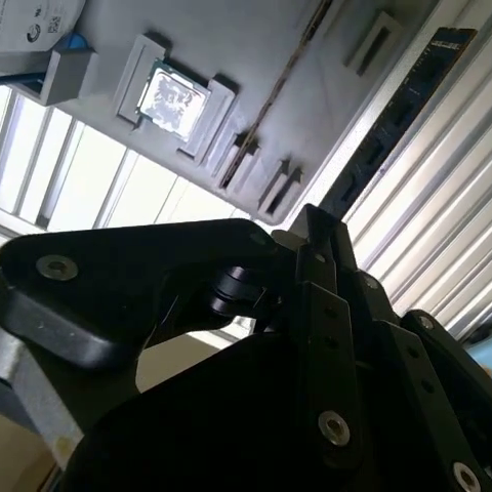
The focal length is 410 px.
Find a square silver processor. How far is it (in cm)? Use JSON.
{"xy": [173, 101], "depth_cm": 25.3}
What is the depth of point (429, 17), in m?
0.248
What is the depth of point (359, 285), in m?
0.118
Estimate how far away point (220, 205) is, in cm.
30.8
